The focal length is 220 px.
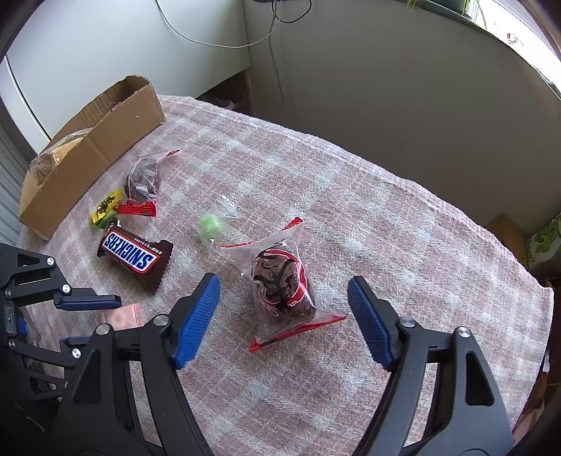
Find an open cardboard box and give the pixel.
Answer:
[91,140]

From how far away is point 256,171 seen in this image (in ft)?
0.60

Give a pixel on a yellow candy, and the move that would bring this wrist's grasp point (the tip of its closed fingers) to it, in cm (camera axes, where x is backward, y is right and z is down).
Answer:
(105,208), offset (-3.7, -18.1, -5.0)

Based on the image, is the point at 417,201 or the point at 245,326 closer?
the point at 245,326

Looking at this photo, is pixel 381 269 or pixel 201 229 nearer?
pixel 381 269

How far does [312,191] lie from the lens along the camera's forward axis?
0.553ft

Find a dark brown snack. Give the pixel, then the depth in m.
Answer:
[282,287], 0.103 m

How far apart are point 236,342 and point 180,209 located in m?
0.11

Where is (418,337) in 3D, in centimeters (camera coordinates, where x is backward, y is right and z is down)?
(-6.0, 5.1, 4.3)

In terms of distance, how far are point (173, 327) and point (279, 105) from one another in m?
0.73

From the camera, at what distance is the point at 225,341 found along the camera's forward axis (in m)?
0.12

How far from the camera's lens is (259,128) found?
21.0 centimetres

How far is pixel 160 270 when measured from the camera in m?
0.14

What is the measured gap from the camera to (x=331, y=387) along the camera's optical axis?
10.1 centimetres

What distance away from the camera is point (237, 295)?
13.3 cm

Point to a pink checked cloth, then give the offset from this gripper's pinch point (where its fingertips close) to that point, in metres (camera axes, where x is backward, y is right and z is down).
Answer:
(386,228), offset (-0.020, 0.078, -0.032)

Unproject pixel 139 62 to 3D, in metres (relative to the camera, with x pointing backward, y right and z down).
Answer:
(-0.302, -0.316, -0.353)

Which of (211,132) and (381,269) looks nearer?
(381,269)

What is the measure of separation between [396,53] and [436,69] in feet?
0.32

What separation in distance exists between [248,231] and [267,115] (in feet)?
2.32

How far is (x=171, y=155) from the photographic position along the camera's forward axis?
20.2 cm
